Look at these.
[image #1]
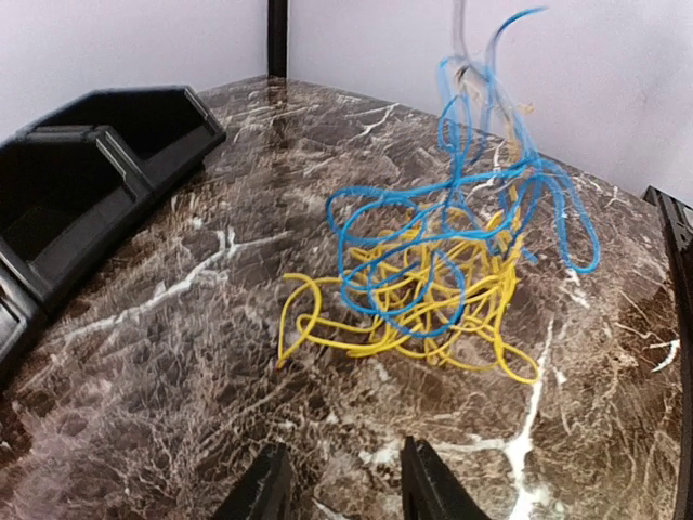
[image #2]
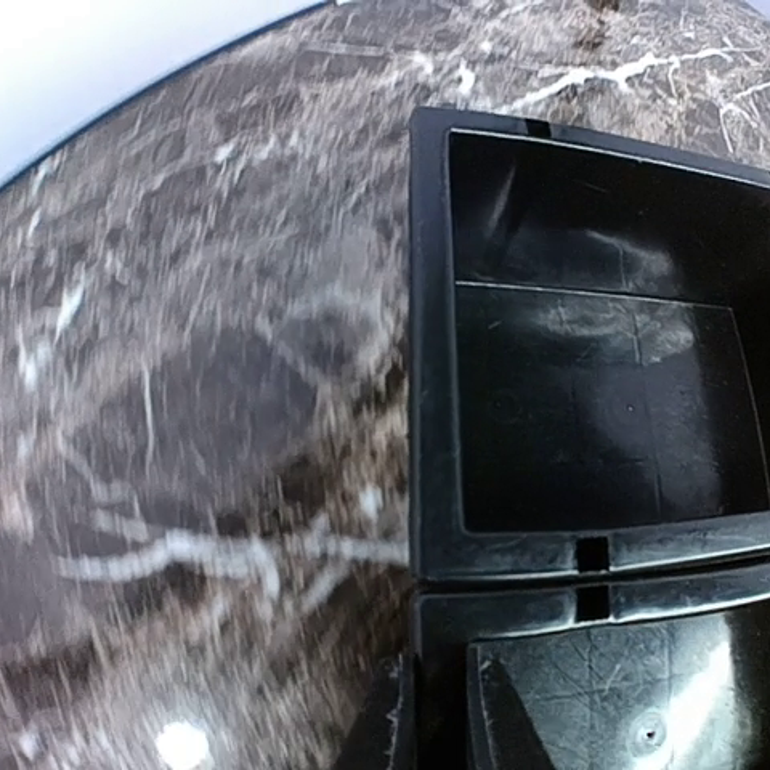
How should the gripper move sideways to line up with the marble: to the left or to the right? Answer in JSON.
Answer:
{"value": "left"}
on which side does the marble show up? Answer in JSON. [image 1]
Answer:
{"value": "left"}
